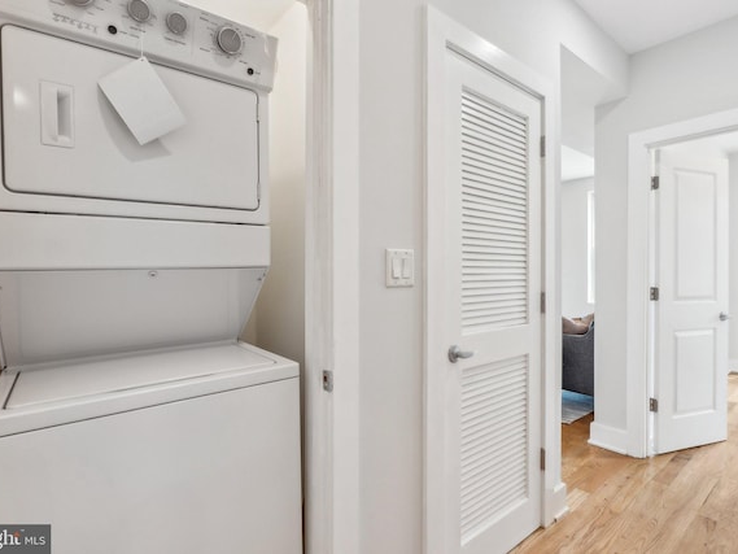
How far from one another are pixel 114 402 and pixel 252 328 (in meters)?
0.95

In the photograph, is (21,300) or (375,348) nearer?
(21,300)

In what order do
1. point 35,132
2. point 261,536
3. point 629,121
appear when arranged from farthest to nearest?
point 629,121 → point 261,536 → point 35,132

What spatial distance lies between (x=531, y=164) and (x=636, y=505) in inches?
70.2

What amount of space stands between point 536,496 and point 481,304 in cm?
98

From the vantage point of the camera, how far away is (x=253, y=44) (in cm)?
116

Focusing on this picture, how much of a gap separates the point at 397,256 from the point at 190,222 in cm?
61

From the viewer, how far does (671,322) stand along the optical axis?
2.65 metres

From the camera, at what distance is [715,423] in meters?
2.80

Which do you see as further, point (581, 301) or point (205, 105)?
point (581, 301)

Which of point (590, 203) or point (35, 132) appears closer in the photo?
point (35, 132)

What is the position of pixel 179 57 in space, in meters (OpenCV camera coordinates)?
(-0.47, -0.55, 1.05)

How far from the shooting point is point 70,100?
2.97ft

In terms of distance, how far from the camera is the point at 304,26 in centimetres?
151

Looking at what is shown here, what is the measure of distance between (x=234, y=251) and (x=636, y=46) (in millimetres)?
2846

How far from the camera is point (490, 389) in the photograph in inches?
65.2

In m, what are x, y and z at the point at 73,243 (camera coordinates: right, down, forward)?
(-0.64, -0.07, 0.92)

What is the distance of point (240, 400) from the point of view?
39.9 inches

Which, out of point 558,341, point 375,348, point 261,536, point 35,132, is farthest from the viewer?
point 558,341

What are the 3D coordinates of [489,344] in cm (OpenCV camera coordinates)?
(47, 26, 162)

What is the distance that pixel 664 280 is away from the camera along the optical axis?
2.62 metres

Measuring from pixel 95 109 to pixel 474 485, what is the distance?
1.68m

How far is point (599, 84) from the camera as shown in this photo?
8.29 feet
